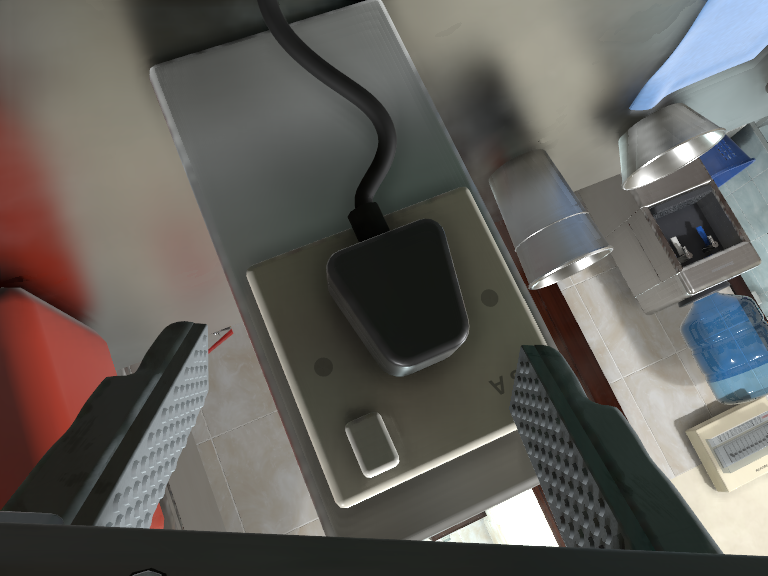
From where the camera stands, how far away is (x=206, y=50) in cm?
24.3

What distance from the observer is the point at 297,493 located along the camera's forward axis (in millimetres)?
2176

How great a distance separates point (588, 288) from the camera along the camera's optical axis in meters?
2.474

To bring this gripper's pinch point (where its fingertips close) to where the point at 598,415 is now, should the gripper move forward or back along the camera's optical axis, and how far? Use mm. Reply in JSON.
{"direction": "back", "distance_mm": 33}

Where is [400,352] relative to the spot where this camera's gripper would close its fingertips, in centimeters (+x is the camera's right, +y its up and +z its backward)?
(1.0, 0.2, -1.9)

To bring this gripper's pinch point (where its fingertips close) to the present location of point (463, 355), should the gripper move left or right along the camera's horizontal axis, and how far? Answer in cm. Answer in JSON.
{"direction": "right", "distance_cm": 3.2}

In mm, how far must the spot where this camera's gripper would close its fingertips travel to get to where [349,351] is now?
43

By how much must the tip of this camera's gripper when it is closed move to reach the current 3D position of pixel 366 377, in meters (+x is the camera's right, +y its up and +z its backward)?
(0.000, -0.008, -0.041)

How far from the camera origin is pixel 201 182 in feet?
0.744

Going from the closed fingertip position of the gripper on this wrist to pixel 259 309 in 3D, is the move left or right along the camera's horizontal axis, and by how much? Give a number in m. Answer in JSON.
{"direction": "left", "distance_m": 0.038}

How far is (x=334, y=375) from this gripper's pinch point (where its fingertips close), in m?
0.042

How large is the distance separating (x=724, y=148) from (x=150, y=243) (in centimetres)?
510.5

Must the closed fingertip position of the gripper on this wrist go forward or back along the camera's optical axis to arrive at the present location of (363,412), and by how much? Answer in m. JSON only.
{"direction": "forward", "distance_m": 0.037}

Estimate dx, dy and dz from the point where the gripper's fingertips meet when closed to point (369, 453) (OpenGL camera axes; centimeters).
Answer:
(0.1, -3.0, -2.7)

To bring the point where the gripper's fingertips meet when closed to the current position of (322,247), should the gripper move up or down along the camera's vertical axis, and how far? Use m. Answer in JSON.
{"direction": "up", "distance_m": 0.035}

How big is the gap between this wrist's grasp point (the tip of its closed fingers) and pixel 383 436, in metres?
0.039

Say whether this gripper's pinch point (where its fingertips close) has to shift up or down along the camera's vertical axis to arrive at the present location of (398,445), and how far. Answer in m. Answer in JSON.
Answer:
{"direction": "down", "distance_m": 0.029}

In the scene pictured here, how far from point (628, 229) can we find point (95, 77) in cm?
227.8

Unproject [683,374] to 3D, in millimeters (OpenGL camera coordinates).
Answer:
(1161, -335, -2406)

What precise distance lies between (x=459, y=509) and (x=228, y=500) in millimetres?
2136
